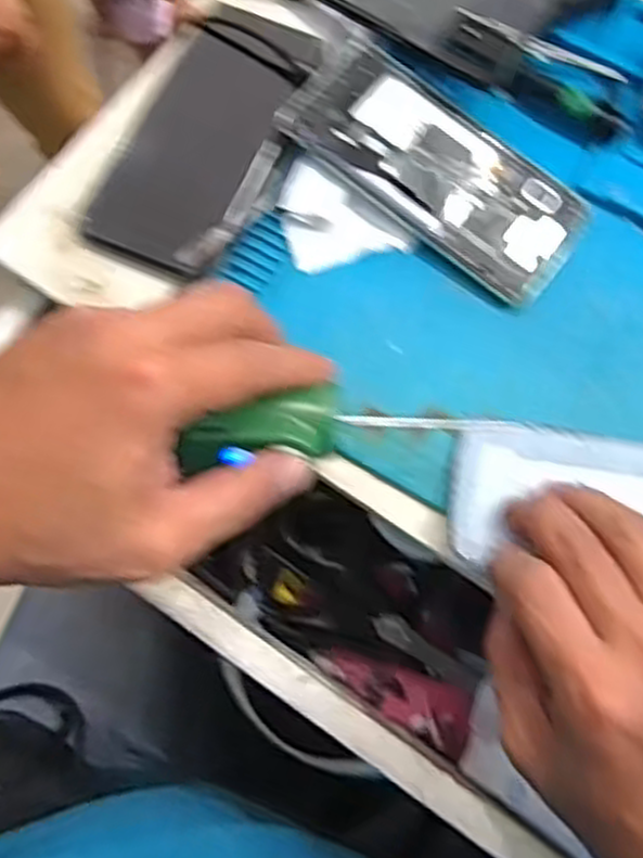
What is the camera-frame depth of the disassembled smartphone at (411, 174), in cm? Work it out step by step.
Opposite edges: (311, 76), (561, 267)
Actual span across the line of sight ≈ 16.6 cm
Apparent span = √((561 - 311)² + (267 - 76)²) = 315 px
Focal length ≈ 810 px
Distance from the camera = focal length × actual span / apparent span = 810 × 16.6 / 315 = 42.7 cm
